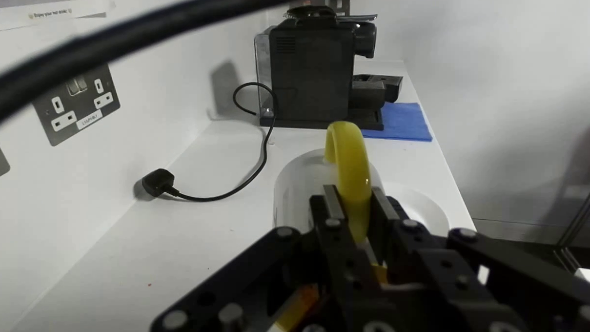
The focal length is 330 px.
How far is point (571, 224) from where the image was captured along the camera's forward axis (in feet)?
5.330

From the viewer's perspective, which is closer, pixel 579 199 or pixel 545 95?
pixel 545 95

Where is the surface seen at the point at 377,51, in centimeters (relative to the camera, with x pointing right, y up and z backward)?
(33.9, 46.9, -138.7)

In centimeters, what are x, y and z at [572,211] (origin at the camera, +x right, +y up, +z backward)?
(130.0, -21.2, -160.2)

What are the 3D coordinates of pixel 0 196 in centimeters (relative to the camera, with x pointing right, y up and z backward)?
(-32.7, -3.4, -36.2)

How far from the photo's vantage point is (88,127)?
1.578ft

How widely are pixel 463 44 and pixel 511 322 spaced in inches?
57.82

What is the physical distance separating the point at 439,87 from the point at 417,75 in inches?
4.12

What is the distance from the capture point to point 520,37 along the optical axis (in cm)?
126.9

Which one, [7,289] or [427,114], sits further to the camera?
[427,114]

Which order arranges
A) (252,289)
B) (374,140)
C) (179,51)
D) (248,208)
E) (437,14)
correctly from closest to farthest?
1. (252,289)
2. (248,208)
3. (179,51)
4. (374,140)
5. (437,14)

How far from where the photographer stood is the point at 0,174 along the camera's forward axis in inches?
14.20

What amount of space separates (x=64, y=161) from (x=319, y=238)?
18.09 inches

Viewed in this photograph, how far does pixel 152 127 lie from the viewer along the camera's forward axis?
640 millimetres

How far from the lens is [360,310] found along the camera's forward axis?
77 mm

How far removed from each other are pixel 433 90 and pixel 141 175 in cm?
123.3

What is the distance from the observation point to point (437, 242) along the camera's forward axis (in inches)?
4.65

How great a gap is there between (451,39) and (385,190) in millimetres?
997

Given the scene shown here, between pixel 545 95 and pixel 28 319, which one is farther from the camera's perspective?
pixel 545 95

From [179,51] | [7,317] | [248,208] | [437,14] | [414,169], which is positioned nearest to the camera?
[7,317]

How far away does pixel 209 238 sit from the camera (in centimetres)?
50.9

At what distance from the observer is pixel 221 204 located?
1.913 ft

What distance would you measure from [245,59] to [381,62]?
0.567 meters
